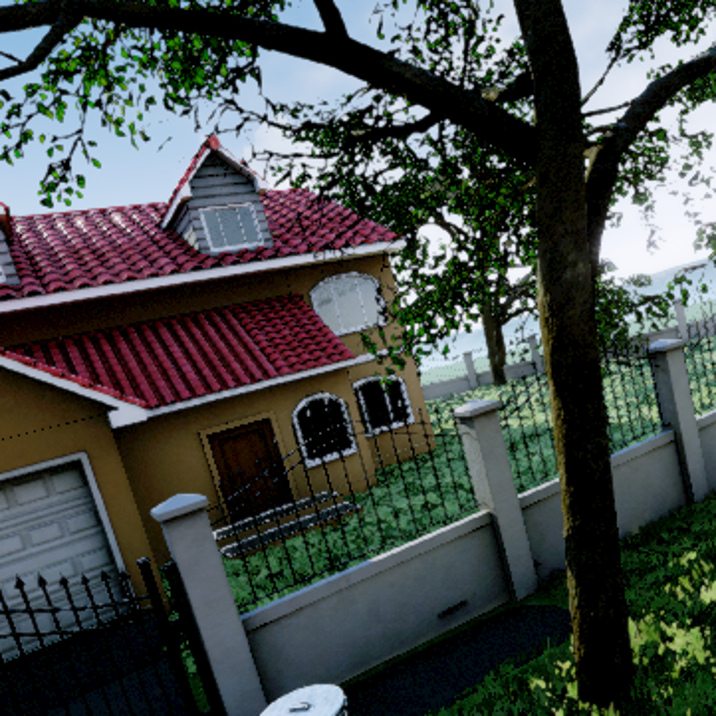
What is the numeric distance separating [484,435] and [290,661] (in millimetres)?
3427

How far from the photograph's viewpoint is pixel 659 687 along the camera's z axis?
483 cm

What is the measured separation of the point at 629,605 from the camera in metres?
6.64

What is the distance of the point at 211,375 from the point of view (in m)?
14.7

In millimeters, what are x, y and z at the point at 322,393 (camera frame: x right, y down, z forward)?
(-817, 958, 15627)

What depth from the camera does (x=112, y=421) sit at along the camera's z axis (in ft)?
31.8

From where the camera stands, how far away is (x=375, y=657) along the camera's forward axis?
6.79 m

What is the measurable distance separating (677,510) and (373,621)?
210 inches

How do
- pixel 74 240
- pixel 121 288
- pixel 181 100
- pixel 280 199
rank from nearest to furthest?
pixel 181 100 < pixel 121 288 < pixel 74 240 < pixel 280 199

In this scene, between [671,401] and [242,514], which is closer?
[671,401]

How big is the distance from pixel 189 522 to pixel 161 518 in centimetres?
26

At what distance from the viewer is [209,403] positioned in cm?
1450

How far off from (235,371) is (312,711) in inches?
435

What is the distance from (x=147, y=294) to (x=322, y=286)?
181 inches

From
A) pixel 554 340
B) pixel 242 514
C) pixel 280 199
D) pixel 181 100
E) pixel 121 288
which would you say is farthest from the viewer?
pixel 280 199

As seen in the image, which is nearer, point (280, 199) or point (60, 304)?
point (60, 304)

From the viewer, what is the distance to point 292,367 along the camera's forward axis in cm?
1527

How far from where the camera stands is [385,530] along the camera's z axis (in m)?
12.0

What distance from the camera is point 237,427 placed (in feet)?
48.4

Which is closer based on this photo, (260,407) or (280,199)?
(260,407)

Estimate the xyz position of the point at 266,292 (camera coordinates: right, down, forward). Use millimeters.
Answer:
(-2347, -1606, 17643)

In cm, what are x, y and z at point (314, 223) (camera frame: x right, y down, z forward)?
(-119, -381, 1970)

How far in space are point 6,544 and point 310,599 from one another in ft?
17.1
